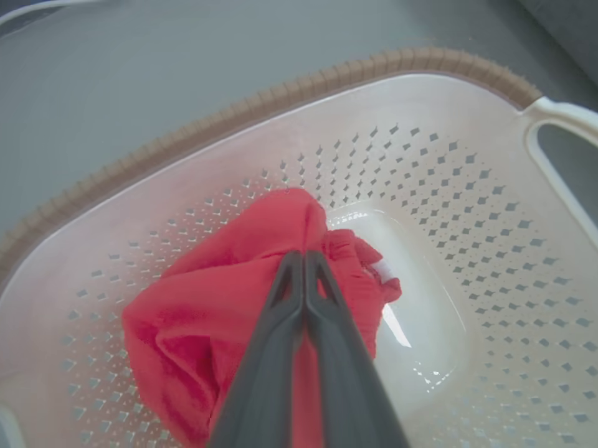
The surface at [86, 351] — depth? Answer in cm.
18.4 centimeters
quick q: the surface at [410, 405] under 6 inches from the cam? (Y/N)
N
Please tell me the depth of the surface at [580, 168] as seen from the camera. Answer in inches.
12.0 inches
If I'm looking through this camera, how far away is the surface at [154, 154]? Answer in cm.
14.0 centimeters
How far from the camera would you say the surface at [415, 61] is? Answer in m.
0.139 meters
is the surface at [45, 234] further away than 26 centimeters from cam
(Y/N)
N
